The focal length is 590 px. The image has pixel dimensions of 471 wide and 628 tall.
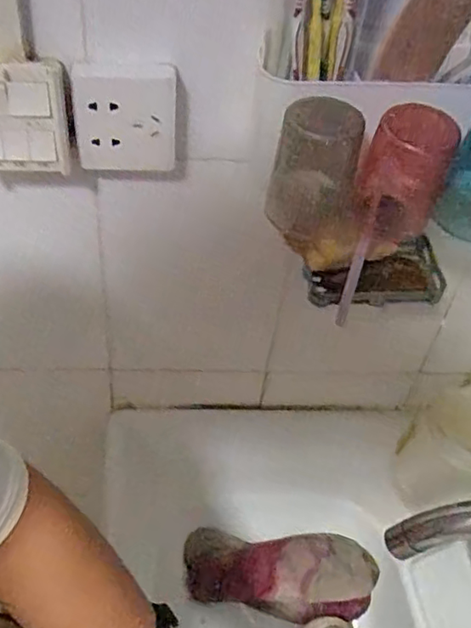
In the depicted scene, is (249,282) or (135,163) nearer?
(135,163)

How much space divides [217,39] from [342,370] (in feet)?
1.537

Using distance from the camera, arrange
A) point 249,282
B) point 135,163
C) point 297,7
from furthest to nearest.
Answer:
point 249,282, point 135,163, point 297,7

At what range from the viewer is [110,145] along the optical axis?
0.495 m

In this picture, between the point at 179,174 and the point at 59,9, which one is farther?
the point at 179,174

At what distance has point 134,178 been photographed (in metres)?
0.552

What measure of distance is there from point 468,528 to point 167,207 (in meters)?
0.384

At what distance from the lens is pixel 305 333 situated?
75.6 centimetres

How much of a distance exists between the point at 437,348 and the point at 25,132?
53.9 centimetres

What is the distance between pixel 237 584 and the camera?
0.738 metres

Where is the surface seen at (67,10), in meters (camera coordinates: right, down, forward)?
(-0.128, -0.231, 0.444)

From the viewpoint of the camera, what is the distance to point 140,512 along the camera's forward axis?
0.739m

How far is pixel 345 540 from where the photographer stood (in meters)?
0.765

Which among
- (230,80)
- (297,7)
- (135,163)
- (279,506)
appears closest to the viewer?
(297,7)

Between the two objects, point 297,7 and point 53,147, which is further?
point 53,147

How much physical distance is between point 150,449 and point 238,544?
0.163 m

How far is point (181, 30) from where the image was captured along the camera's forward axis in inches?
17.57

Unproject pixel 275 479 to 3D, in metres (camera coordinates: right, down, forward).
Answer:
(0.052, 0.218, 0.786)

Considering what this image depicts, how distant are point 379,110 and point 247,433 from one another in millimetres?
483

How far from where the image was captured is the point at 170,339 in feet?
2.401

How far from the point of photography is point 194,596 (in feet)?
2.363

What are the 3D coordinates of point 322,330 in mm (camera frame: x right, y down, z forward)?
(108, 22, 752)

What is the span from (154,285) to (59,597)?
1.185ft
